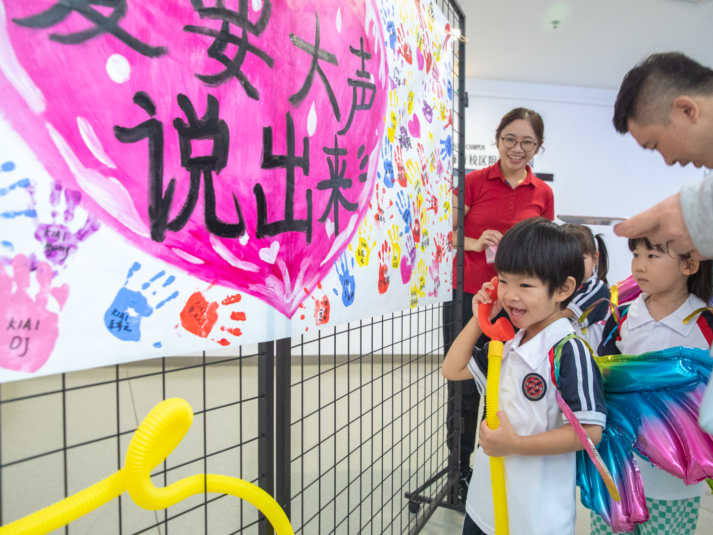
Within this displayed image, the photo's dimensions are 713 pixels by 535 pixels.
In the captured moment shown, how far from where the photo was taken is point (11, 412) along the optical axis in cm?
301

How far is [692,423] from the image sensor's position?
1.00m

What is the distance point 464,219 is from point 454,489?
107 centimetres

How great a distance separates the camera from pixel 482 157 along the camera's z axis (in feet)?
16.1

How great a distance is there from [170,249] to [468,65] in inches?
181

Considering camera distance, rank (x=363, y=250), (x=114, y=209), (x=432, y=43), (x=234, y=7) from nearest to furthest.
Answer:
(x=114, y=209) → (x=234, y=7) → (x=363, y=250) → (x=432, y=43)

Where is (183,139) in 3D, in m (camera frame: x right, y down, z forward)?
(-0.24, -0.18, 0.64)

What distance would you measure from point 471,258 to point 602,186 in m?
4.07

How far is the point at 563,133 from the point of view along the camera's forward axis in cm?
499

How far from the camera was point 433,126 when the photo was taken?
1.51m

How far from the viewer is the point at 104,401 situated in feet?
10.6

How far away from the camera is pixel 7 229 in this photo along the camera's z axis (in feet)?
1.57

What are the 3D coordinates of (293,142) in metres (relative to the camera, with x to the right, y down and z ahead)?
(-0.11, -0.23, 0.84)

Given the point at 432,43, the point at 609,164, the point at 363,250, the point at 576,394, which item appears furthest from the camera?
the point at 609,164

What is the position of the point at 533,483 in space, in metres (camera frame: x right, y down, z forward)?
(0.37, 0.45, 0.96)

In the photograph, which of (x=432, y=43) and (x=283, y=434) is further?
(x=432, y=43)

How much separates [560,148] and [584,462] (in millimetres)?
4663

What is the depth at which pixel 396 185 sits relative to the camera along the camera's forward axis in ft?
4.12

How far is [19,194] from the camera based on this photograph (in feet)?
1.59

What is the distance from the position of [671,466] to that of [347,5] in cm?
122

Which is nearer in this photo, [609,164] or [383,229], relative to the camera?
[383,229]

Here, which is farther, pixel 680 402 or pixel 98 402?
pixel 98 402

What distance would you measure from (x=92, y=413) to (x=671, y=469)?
3.13 metres
